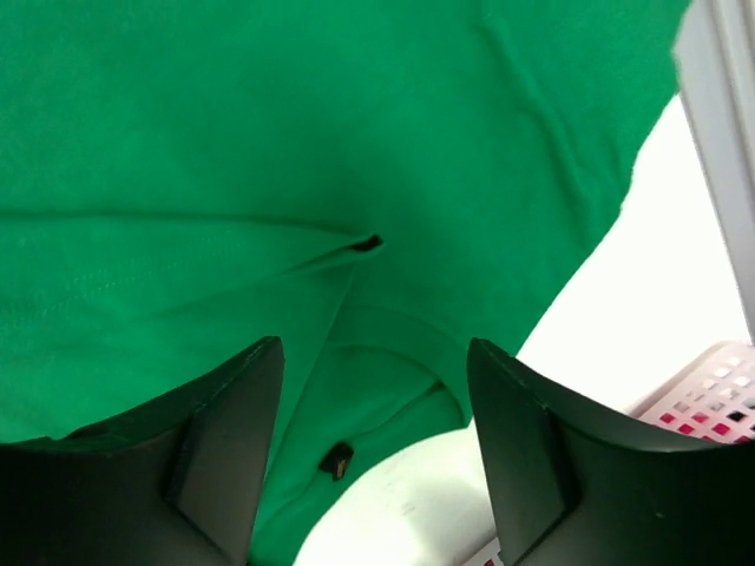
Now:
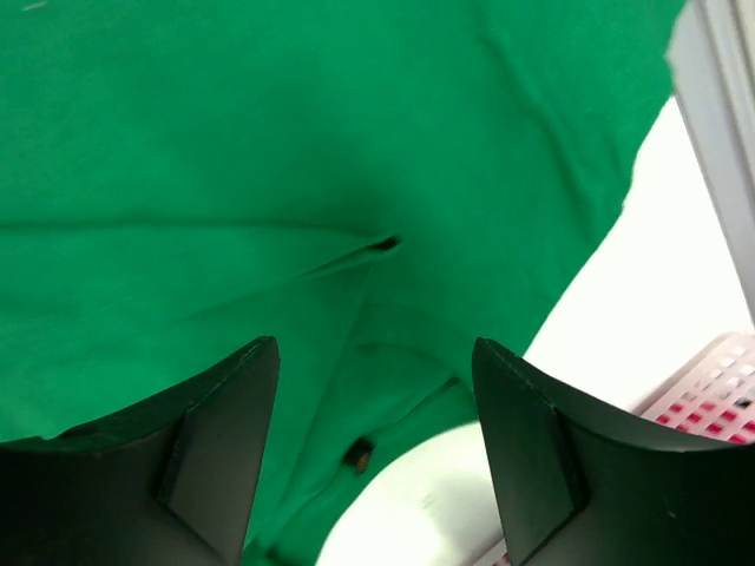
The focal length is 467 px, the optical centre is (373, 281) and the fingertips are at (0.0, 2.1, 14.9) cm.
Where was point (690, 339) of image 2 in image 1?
[684, 347]
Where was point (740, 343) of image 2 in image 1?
[735, 353]
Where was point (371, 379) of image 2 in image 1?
[350, 382]
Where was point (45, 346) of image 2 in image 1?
out of view
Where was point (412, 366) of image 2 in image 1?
[394, 370]
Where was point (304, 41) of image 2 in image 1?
[287, 21]
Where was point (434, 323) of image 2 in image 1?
[419, 327]
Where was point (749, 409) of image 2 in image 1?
[743, 422]
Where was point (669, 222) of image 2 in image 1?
[668, 226]
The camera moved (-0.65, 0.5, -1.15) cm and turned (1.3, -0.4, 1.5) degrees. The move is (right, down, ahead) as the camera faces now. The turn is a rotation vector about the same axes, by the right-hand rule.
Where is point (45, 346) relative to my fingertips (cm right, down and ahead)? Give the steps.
In image 1: out of view, so can't triangulate
Depth by eye ≈ 18.2 cm
Right of the camera ≈ -13.0 cm
Down from the camera ≈ 2.6 cm
Offset = (right, down, depth) - fingertips = (-13.0, 2.6, 18.2) - (0.0, 2.1, 14.9) = (-13.0, 0.5, 3.3) cm
Would the fingertips close on that exact spot? no
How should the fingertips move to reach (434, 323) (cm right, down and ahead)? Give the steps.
In image 1: (419, 327)
Lens distortion: small
With the camera's turn undone = (419, 327) rotated by (-1.3, 0.4, -1.5) degrees = (424, 336)
Shift in y = 336 - 323 = 13 px
Pixels from centre = 336 - 281 = 55 px
Depth = (focal length × move down - pixels from centre × move ahead) / shift = (467 × 0.5 - 55 × (-1.15)) / 13 = (233.5 - (-63.25)) / 13 = 296.75 / 13 = 22.8 cm
Right of the camera = (x - centre x) × depth / focal length = (434 - 373) × 22.8 / 467 = 3.0 cm
Down from the camera = (y - centre y) × depth / focal length = (323 - 281) × 22.8 / 467 = 2.1 cm
Offset = (right, down, depth) - fingertips = (3.0, 2.1, 22.8) - (0.0, 2.1, 14.9) = (3.0, 0.0, 7.9) cm
Would the fingertips close on that exact spot? no
